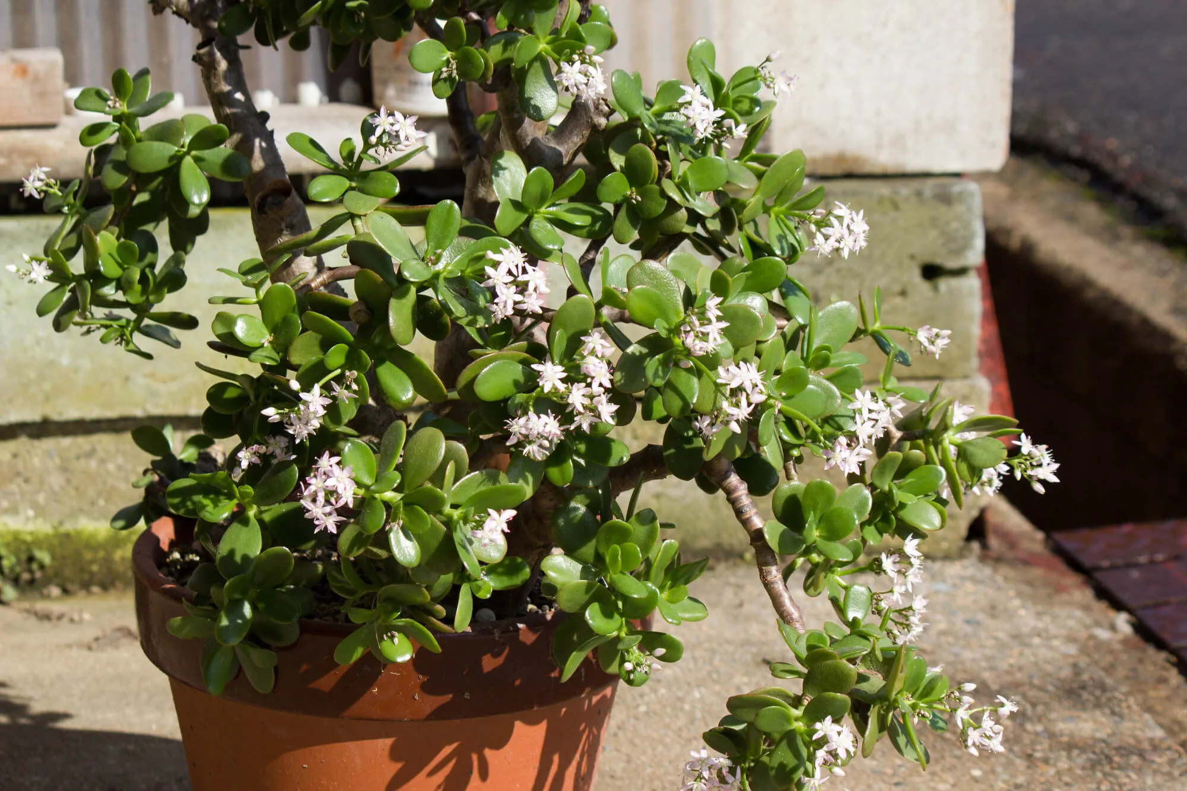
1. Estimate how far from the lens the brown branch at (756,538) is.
It's 43.1 inches away.
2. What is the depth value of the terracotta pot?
Depth: 44.0 inches.
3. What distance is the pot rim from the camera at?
Roughly 43.9 inches.
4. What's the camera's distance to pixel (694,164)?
It's roughly 42.6 inches from the lens.
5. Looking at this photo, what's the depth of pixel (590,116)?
Roughly 44.8 inches.
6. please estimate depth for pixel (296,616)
About 42.9 inches.
